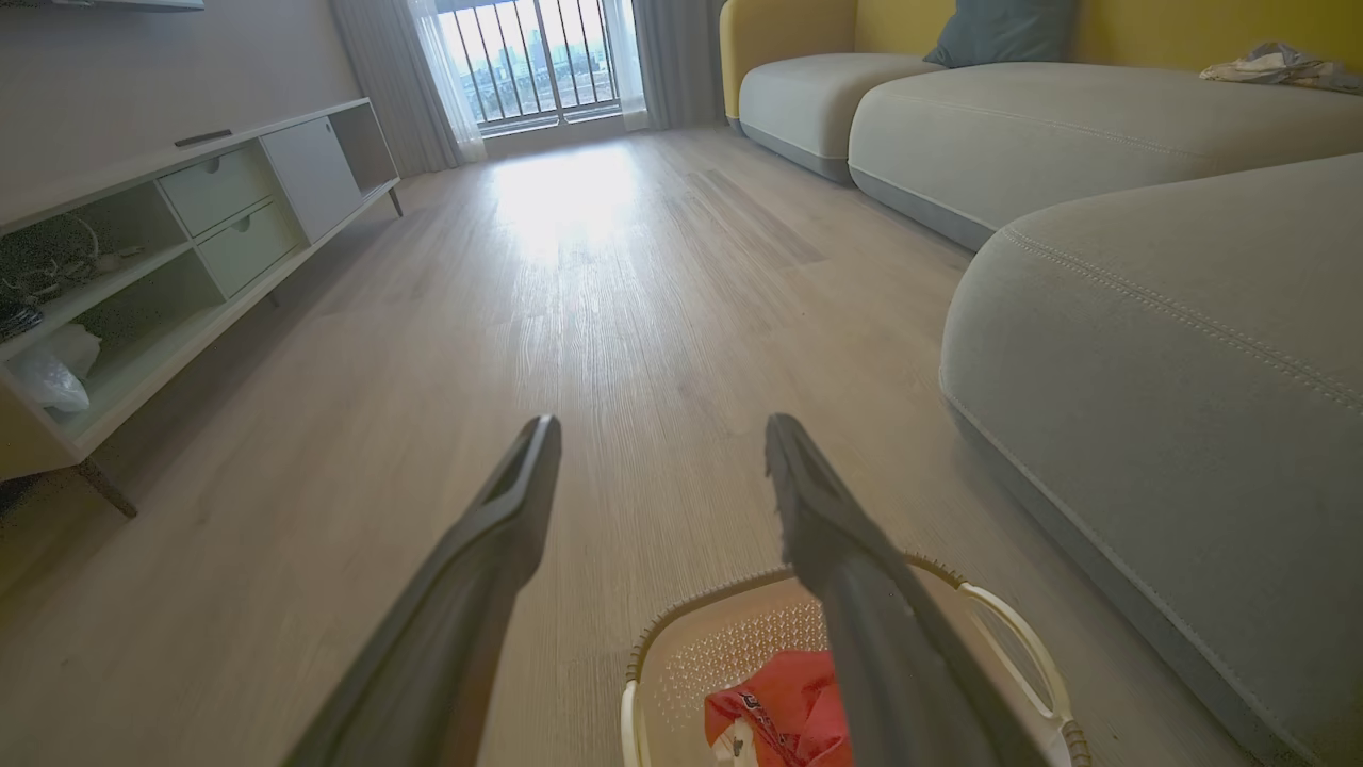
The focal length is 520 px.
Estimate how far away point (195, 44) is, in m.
1.589
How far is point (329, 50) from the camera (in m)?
2.510
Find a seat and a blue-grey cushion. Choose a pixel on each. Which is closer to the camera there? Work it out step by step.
Seat: pixel (802, 92), depth ≈ 184.7 cm
Blue-grey cushion: pixel (1001, 30), depth ≈ 143.3 cm
Depths: 143.3 < 184.7
Answer: blue-grey cushion
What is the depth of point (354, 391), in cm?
111.6
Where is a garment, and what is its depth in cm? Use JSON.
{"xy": [788, 701], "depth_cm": 40.6}
